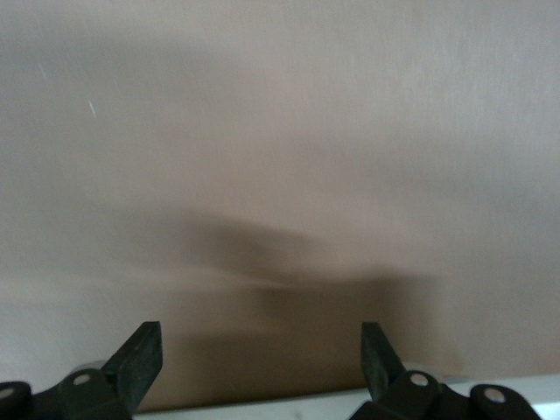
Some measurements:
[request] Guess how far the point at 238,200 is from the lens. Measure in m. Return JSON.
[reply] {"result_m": 0.185}
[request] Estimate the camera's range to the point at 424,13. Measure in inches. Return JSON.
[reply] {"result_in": 6.0}
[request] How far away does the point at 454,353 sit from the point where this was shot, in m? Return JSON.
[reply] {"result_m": 0.237}
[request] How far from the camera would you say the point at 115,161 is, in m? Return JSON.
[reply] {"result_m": 0.175}
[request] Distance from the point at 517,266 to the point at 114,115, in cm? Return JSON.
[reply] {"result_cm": 24.6}
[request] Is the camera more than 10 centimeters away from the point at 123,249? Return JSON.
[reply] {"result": true}
